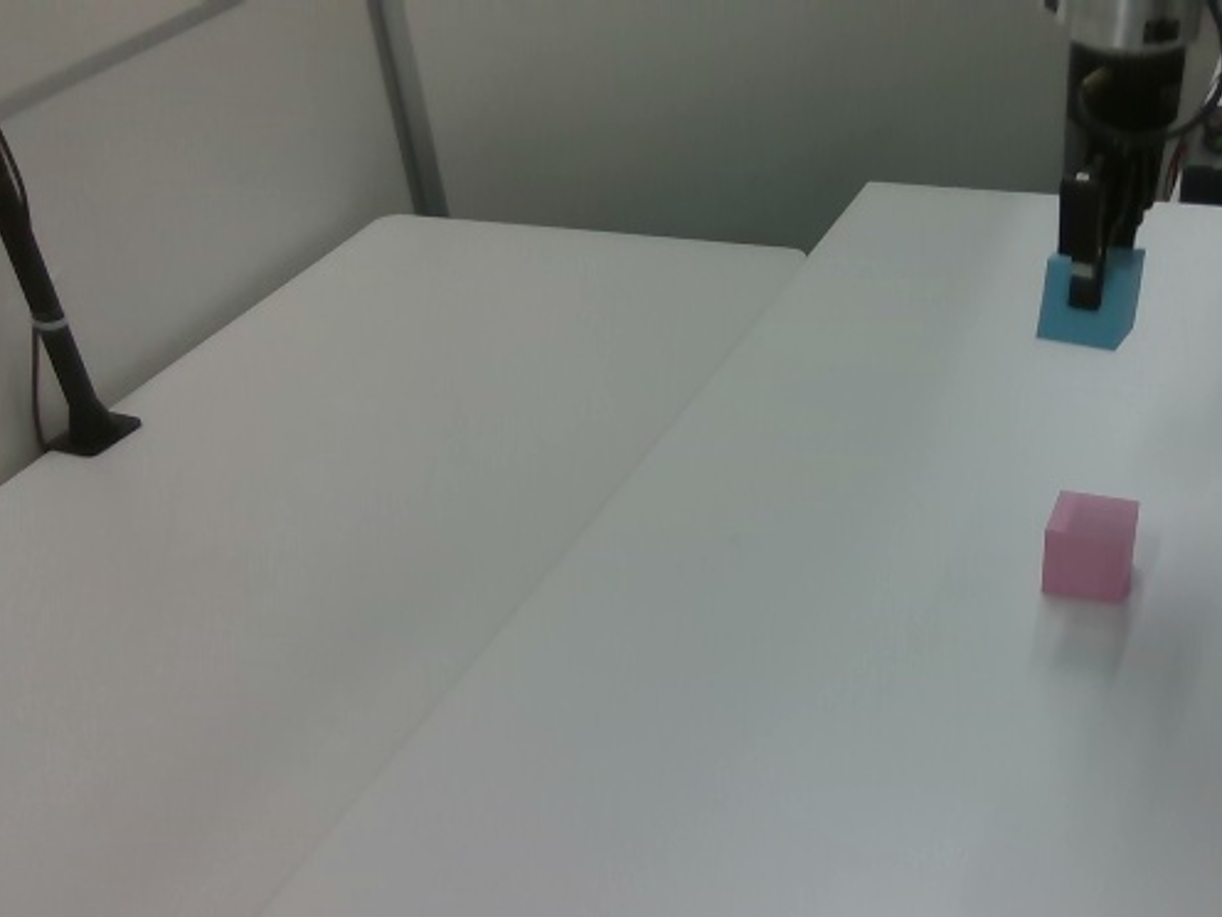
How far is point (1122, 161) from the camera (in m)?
1.02
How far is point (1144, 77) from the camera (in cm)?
98.0
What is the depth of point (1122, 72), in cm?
98.0
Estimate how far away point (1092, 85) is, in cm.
99.4
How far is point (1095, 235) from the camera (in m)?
1.02
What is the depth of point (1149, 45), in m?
0.96
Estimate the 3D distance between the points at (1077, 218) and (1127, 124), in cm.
6.7
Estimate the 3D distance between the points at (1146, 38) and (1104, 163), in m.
0.09
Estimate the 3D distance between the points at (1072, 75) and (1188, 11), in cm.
8.5
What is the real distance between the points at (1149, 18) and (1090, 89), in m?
0.06
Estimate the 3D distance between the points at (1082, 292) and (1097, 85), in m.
0.14
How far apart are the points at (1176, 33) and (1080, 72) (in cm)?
6.7
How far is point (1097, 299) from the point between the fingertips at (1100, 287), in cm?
3.8
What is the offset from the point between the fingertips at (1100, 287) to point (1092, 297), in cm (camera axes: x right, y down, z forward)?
-1.3, 1.4, -3.4
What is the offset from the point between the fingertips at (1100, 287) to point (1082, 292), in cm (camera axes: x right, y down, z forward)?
-2.0, 1.1, -3.6
